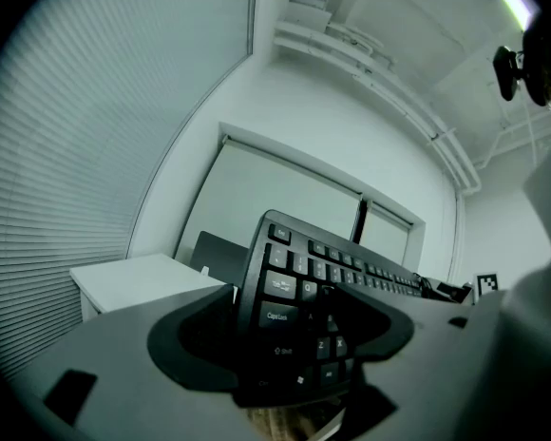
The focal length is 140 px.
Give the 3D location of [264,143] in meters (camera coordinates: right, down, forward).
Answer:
(-0.054, -0.357, 0.620)

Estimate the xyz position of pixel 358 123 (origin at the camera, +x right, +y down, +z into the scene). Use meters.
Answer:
(0.460, -0.546, 0.629)

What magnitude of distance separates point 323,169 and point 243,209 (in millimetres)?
457

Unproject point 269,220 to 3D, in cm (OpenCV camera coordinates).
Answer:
(-0.5, 0.0, 11.5)

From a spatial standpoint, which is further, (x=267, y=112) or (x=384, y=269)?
(x=267, y=112)

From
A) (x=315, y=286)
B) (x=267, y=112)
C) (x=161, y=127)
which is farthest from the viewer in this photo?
(x=267, y=112)

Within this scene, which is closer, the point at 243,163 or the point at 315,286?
the point at 315,286

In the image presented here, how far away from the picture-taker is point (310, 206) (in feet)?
2.402

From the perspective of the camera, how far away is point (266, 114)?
55.9cm

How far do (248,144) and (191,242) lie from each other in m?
0.549

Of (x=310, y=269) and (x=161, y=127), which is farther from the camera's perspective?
(x=161, y=127)

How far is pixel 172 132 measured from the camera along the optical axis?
16.38 inches

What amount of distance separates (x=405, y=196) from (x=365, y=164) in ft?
1.369

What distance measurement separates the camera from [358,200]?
778 mm

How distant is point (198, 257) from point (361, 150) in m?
0.958

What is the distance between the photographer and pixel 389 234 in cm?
90.6

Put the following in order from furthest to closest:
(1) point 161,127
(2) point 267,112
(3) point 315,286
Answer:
(2) point 267,112 → (1) point 161,127 → (3) point 315,286

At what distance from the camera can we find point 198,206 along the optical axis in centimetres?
61.6

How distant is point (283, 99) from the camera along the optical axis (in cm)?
55.1

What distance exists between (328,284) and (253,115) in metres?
0.701

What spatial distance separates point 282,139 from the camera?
0.600m

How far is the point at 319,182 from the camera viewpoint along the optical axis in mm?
709

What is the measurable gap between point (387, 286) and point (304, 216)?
0.631 metres
